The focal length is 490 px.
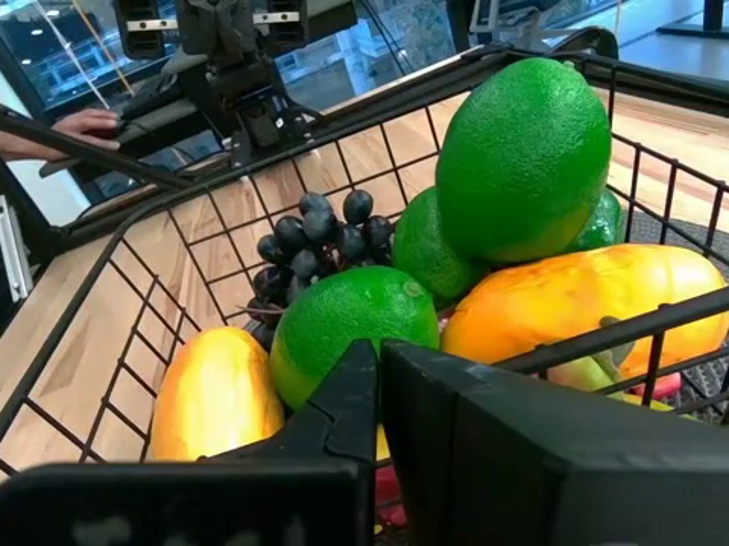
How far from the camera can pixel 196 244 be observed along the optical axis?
551mm

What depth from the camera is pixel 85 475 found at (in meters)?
0.034

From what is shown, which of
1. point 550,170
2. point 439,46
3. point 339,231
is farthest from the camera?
point 439,46

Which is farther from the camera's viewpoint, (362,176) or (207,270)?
(362,176)

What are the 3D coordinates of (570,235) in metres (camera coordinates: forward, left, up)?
(0.217, -0.088, 0.016)

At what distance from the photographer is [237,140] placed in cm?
76.1

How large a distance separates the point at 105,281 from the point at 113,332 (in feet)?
0.435

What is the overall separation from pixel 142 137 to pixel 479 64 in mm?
678

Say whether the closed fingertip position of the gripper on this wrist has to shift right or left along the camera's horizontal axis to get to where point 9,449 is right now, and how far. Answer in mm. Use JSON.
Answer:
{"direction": "left", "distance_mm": 270}

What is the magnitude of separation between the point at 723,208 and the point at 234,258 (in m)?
0.400

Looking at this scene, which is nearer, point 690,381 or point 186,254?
point 690,381

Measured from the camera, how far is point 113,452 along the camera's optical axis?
313 millimetres

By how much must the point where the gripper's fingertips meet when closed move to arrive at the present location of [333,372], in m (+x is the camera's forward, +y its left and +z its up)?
(-0.025, 0.009, 0.001)

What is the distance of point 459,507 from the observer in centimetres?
5.3

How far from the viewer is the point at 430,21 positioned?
3.353 meters

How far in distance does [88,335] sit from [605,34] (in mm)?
673

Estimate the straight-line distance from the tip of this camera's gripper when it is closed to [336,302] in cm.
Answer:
10.5

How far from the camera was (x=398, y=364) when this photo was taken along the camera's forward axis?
0.089 meters

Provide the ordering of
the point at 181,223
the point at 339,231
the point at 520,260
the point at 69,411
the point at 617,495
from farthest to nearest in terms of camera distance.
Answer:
the point at 181,223 → the point at 69,411 → the point at 339,231 → the point at 520,260 → the point at 617,495

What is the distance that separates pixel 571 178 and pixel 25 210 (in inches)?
28.45

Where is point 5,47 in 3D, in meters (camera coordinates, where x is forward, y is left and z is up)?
(2.936, 2.290, 1.439)

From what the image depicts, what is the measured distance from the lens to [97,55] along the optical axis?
313.1 centimetres

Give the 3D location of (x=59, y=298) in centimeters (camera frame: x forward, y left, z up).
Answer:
(55.6, 36.2, -3.0)

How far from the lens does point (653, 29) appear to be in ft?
10.601

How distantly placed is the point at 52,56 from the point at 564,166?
3828 mm

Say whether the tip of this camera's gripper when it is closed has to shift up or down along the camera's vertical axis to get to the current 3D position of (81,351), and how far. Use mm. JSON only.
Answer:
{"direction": "down", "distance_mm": 54}

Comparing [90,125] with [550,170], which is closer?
[550,170]
